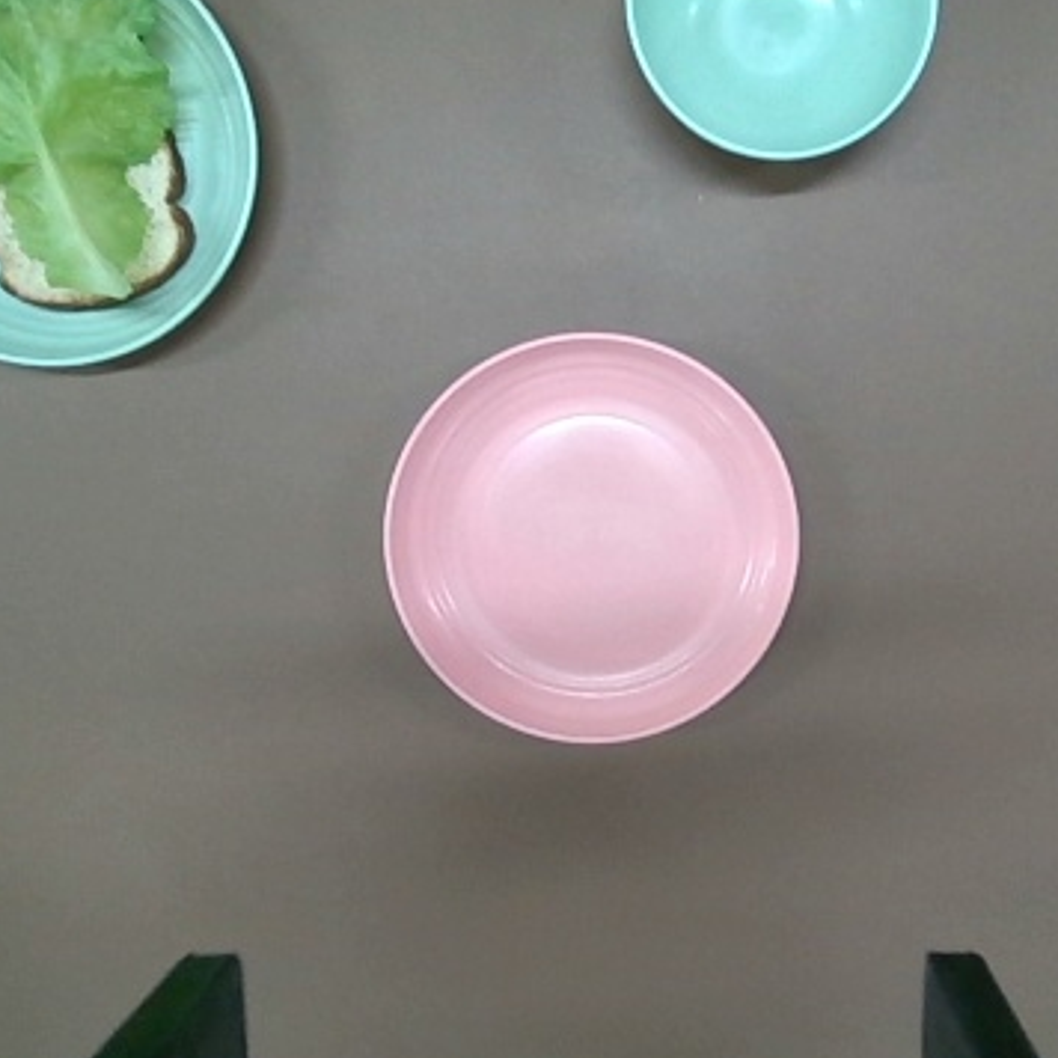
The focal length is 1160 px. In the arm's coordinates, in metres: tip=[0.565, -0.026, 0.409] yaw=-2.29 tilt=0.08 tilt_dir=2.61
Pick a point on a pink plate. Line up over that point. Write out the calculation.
Pink plate: pixel (592, 539)
Where the gripper would land: (627, 534)
Gap right in the image ~ -0.016 m
Gap up in the image ~ -0.002 m
Image right, in the arm's axes = (cos(yaw), sin(yaw)) = (cos(-2.29), sin(-2.29)) = (-0.659, -0.752)
Image up, in the arm's axes = (-sin(yaw), cos(yaw)) = (0.752, -0.659)
Move = gap right * image right + gap up * image up = -0.016 * (-0.659, -0.752) + (-0.002) * (0.752, -0.659) = (0.009, 0.013) m
New position = tip + move = (0.565, -0.026) + (0.009, 0.013) = (0.574, -0.013) m
Length of the move = sqrt(0.009**2 + 0.013**2) = 0.016 m
Lined up before moving (within 0.02 m)? 0.016 < 0.02, so yes
